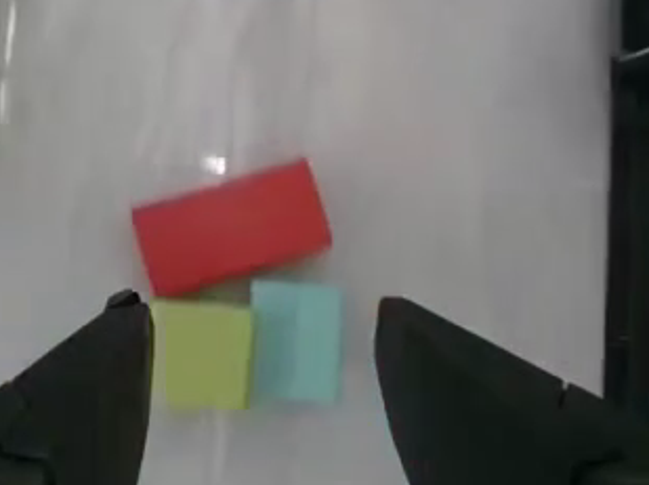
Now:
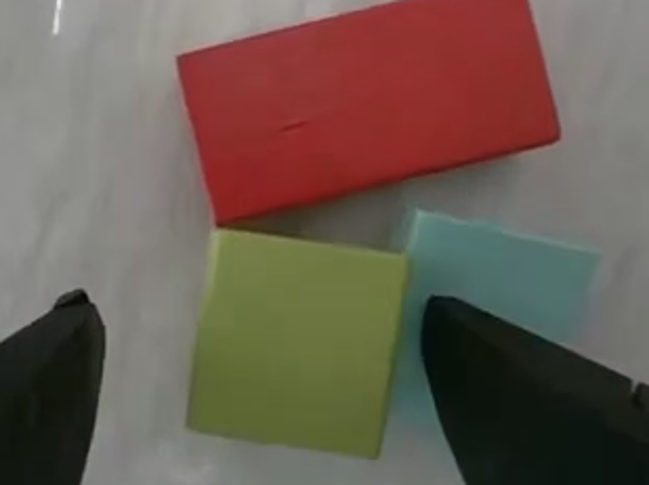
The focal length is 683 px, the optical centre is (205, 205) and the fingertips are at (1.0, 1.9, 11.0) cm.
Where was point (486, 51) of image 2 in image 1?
[290, 201]
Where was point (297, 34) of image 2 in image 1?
[193, 195]
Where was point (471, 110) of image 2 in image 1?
[284, 232]
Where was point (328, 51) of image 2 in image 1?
[210, 203]
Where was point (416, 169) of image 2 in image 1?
[258, 263]
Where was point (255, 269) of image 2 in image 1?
[175, 319]
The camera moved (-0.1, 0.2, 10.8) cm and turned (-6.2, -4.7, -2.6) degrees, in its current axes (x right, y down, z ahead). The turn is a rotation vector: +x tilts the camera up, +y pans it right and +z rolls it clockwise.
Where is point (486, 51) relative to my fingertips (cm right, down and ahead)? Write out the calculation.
In image 1: (290, 201)
Lens distortion: small
Corrected for the turn = (290, 201) rotated by (6.2, 4.7, 2.6) degrees = (350, 131)
Shift in x = 350 - 486 = -136 px
Pixels from centre = 350 - 205 = 145 px
Depth = (focal length * move right - pixels from centre * move ahead) / shift = (683 * (-0.1) - 145 * 10.8) / (-136) = (-68.3 - 1566) / (-136) = -1634.3 / (-136) = 12.0 cm
Right of the camera = (x - centre x) * depth / focal length = (486 - 205) * 12.0 / 683 = 4.9 cm
Down from the camera = (y - centre y) * depth / focal length = (51 - 205) * 12.0 / 683 = -2.7 cm
Offset = (right, down, depth) - fingertips = (4.9, -2.7, 12.0) - (1.0, 1.9, 11.0) = (3.9, -4.6, 1.0) cm
Between the fingers? no
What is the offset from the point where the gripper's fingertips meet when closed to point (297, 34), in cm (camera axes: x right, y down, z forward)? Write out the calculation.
In image 1: (193, 195)
Lens distortion: small
Corrected for the turn = (193, 195) rotated by (6.2, 4.7, 2.6) degrees = (251, 121)
Shift in y = 121 - 34 = 87 px
Pixels from centre = 121 - 205 = -84 px
Depth = (focal length * move down - pixels from centre * move ahead) / shift = (683 * 0.2 - (-84) * 10.8) / 87 = (136.6 - (-907.2)) / 87 = 1043.8 / 87 = 12.0 cm
Right of the camera = (x - centre x) * depth / focal length = (297 - 205) * 12.0 / 683 = 1.6 cm
Down from the camera = (y - centre y) * depth / focal length = (34 - 205) * 12.0 / 683 = -3.0 cm
Offset = (right, down, depth) - fingertips = (1.6, -3.0, 12.0) - (1.0, 1.9, 11.0) = (0.6, -4.9, 1.0) cm
Between the fingers? no
